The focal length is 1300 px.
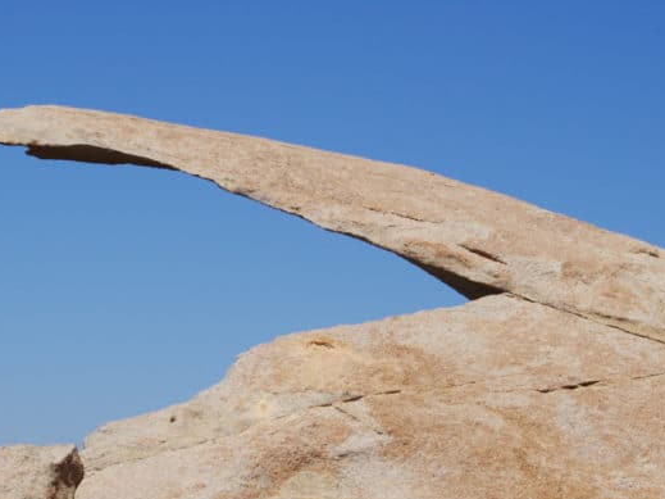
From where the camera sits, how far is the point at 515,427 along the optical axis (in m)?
7.35

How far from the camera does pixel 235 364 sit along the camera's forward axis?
25.3 ft

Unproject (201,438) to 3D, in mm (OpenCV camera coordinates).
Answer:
(-737, 1062, 7282)

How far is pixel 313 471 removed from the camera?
707 cm

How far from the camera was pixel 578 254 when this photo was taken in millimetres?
8694

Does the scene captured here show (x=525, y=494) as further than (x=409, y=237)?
No

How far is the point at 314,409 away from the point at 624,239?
3092mm

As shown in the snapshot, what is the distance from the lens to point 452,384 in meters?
7.58

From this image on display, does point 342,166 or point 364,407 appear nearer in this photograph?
point 364,407

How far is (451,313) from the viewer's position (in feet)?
26.7

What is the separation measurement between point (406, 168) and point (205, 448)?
3328 mm

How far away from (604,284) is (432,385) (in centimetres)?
158

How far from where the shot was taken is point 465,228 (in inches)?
341

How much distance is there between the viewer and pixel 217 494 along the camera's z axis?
6951 mm

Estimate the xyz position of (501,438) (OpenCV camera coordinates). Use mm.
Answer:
(943, 1051, 7270)

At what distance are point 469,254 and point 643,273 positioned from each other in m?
1.21

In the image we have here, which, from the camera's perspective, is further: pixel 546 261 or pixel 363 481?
pixel 546 261

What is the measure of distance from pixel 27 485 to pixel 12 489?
3.3 inches

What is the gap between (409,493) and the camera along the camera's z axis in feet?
22.9

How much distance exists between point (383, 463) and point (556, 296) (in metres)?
1.85

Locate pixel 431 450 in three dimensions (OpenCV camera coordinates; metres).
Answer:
(0.54, 1.11, 7.16)
